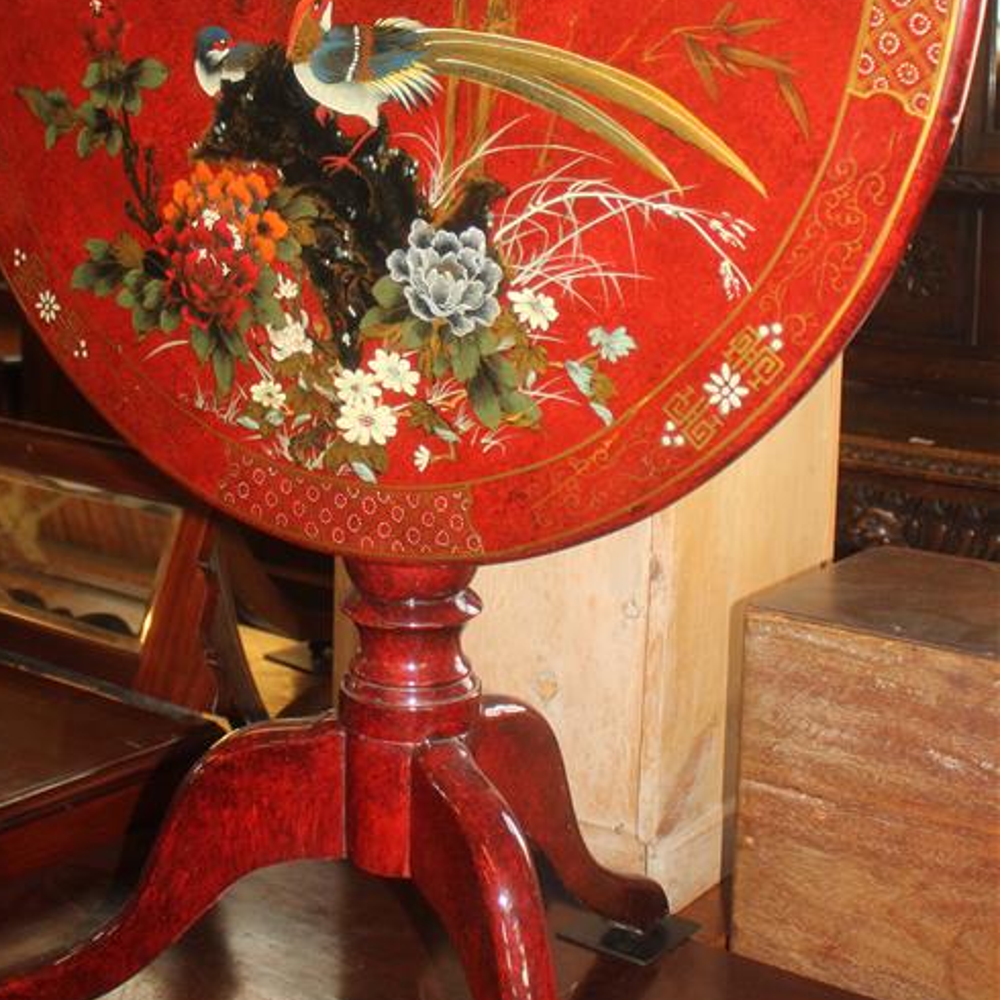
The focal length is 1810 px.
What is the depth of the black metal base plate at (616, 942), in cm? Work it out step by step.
Endpoints: (554, 928), (694, 936)
Actual span ≈ 10.3 cm
Span in the image = √((694 − 554)² + (936 − 928)²) = 140 px
Distance = focal length × actual span / span in the image = 1810 × 10.3 / 140 = 133.2 cm
